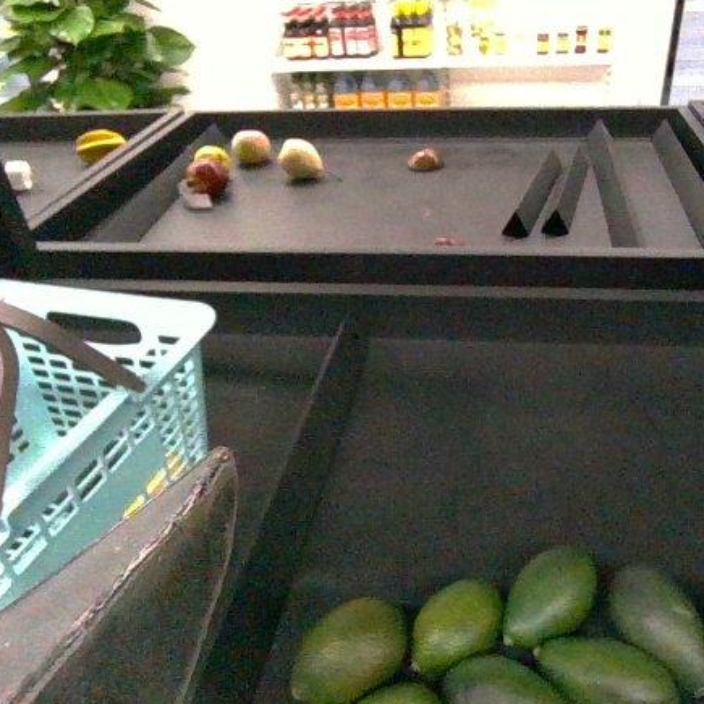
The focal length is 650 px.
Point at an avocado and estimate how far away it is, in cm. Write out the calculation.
Location: (606, 675)
Endpoints: (542, 674), (669, 674)
Apparent size = 669 − 542 = 127 px
Physical size ≈ 8.7 cm
Distance = focal length × physical size ÷ apparent size = 650 × 8.7 ÷ 127 = 44.5 cm
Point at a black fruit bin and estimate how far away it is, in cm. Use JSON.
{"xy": [484, 428], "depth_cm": 70.2}
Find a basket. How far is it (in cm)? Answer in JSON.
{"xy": [96, 445], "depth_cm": 42.0}
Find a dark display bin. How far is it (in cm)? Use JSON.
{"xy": [631, 217], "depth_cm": 107.0}
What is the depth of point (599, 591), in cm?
52.0
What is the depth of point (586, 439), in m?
0.68
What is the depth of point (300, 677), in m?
0.45
